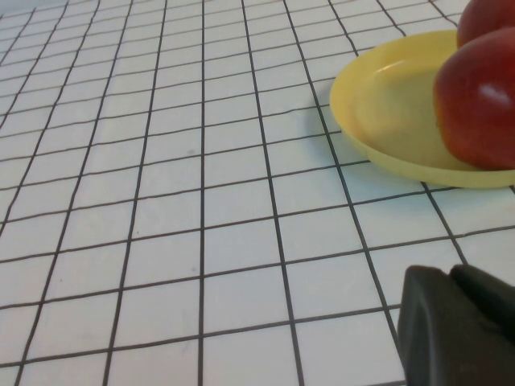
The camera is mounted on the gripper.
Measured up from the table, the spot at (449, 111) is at 5.1 cm.
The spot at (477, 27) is 6.7 cm above the table.
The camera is 22.1 cm above the table.
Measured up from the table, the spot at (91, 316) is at 0.0 cm.
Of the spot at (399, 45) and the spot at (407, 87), the spot at (399, 45) is higher.
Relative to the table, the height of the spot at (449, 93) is 6.0 cm.
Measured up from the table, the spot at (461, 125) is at 4.6 cm.
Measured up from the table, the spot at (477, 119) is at 5.2 cm.
